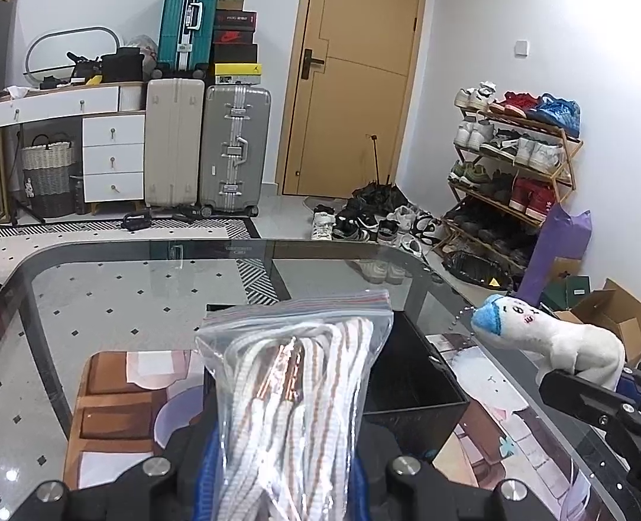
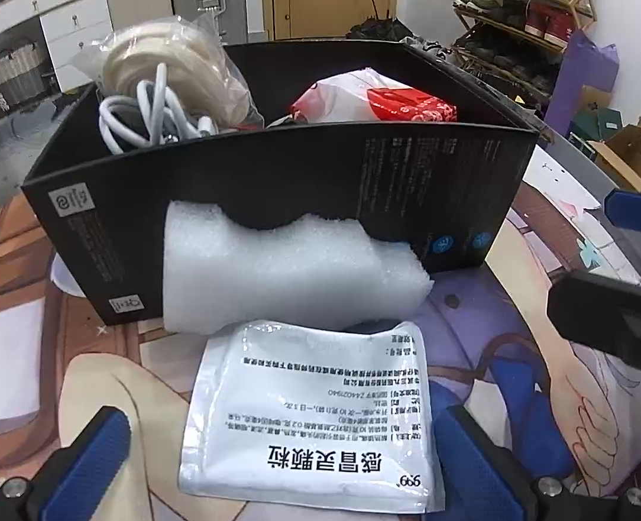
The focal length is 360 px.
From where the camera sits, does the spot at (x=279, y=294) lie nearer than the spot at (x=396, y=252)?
Yes

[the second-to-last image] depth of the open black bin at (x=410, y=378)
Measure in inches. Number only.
11.3

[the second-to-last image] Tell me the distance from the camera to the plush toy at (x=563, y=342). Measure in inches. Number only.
5.7

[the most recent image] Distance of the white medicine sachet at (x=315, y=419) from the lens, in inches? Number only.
4.1

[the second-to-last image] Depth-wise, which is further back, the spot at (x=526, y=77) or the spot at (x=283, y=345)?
spot at (x=526, y=77)

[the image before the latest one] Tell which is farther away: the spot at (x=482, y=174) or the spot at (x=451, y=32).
spot at (x=451, y=32)

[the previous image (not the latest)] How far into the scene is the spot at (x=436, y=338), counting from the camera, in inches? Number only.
16.8

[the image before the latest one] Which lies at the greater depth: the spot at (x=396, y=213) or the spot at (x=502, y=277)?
spot at (x=396, y=213)

